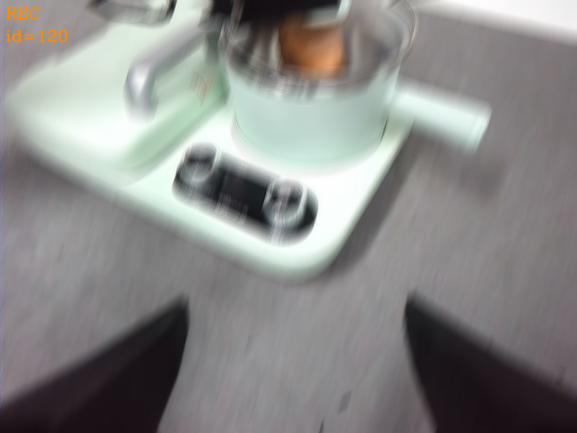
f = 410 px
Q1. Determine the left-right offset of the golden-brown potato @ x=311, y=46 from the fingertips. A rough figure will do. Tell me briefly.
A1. It comes to 13 mm right.

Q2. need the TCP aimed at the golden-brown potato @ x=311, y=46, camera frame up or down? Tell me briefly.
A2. It has to go up to point at the golden-brown potato @ x=311, y=46.

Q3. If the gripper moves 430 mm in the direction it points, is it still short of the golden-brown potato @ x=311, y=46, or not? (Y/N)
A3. N

